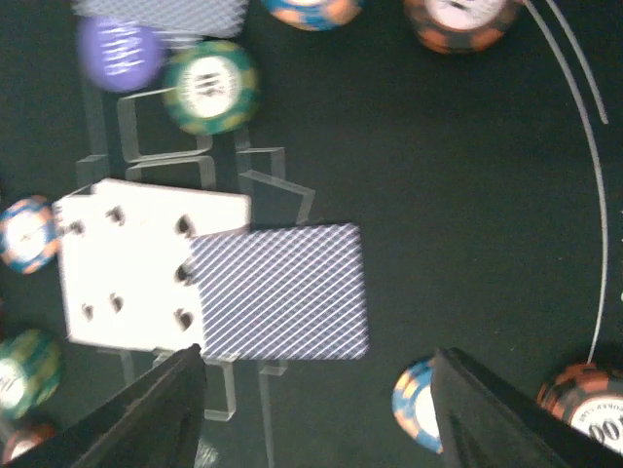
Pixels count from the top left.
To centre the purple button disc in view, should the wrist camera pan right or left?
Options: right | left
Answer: left
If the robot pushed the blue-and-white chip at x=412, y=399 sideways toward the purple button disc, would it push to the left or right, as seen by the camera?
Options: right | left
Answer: left
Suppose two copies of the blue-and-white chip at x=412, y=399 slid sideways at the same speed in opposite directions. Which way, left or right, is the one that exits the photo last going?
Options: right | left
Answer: left
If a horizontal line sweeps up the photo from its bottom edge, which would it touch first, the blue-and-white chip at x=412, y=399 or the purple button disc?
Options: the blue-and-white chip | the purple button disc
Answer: the blue-and-white chip
